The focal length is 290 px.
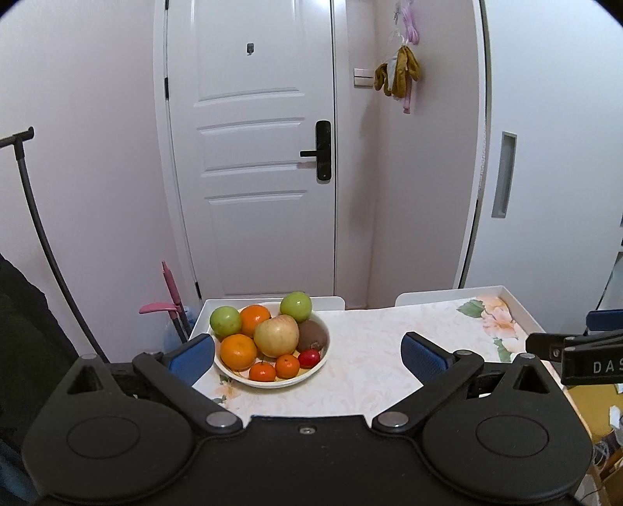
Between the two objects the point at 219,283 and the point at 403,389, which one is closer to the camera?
the point at 403,389

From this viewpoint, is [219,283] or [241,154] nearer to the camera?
[241,154]

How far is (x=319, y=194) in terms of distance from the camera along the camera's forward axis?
133.2 centimetres

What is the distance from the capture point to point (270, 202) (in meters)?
1.343

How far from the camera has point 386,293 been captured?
4.115 ft

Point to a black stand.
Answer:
(35,218)

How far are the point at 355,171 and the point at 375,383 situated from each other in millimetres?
1078

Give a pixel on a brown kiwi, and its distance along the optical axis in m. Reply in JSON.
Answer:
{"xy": [312, 335], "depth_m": 0.457}

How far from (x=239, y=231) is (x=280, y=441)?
1412 millimetres

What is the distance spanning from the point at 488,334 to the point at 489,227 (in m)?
0.251

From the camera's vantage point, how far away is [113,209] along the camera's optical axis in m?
0.847

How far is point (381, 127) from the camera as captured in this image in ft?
3.661

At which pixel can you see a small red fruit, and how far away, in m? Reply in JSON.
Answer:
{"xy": [308, 358], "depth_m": 0.425}

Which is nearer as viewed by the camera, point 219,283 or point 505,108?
point 505,108

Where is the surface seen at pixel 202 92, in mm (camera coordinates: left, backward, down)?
(475, -1073, -797)

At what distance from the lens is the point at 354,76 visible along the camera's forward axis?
106.2 cm

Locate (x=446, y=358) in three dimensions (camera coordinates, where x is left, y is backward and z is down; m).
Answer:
(-0.053, -0.098, 0.034)

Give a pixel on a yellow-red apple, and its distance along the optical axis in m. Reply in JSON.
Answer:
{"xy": [277, 336], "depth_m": 0.420}

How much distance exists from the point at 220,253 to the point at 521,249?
1.323 meters

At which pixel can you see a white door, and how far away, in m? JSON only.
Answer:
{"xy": [253, 156], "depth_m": 1.235}

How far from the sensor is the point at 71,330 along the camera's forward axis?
23.80 inches

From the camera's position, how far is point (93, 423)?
47mm
